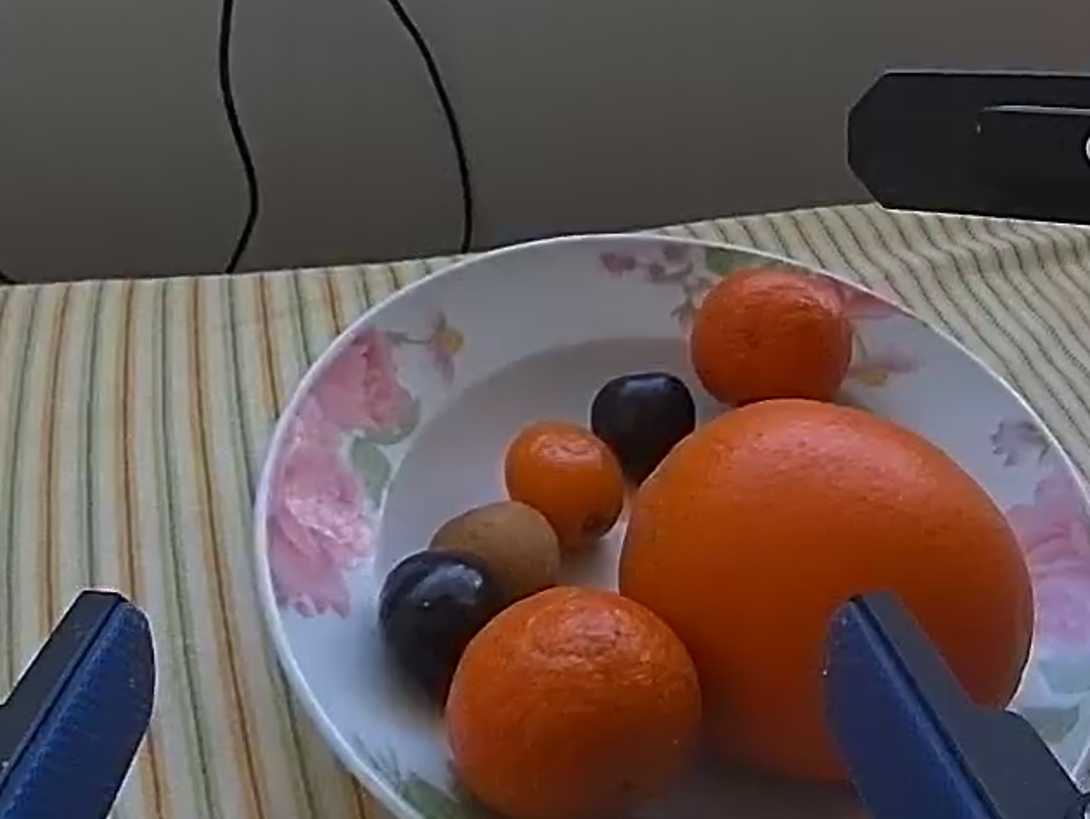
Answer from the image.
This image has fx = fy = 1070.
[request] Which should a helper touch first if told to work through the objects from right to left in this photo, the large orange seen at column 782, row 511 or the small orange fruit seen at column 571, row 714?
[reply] the large orange
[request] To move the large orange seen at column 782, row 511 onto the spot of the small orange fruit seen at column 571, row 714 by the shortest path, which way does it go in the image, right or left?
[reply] left
